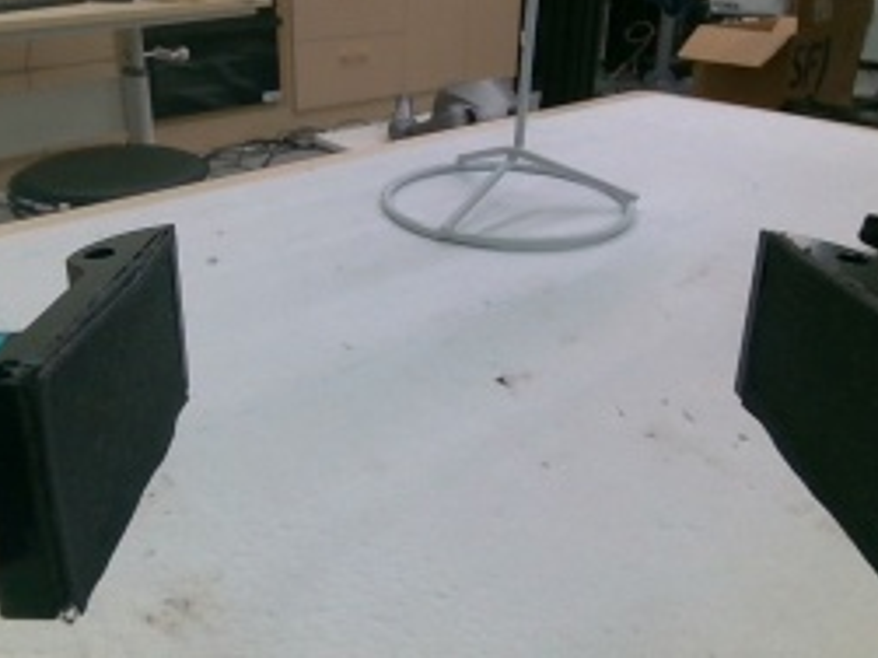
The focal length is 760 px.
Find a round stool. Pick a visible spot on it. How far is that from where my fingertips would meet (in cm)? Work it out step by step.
Where the fingertips would meet: at (458, 280), depth ≈ 11.2 cm
Round stool: at (92, 176), depth ≈ 118.0 cm
Forward = object depth − fingertip depth = 118.0 − 11.2 = 106.8 cm
Right of the fingertips ≈ -46.8 cm
Down from the fingertips ≈ -9.7 cm
Straight-line distance = √(forward² + right² + down²) = √(106.8² + (-46.8)² + (-9.7)²) = 117.0 cm
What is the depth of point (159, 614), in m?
0.164
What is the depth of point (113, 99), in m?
1.975
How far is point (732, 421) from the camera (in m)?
0.232
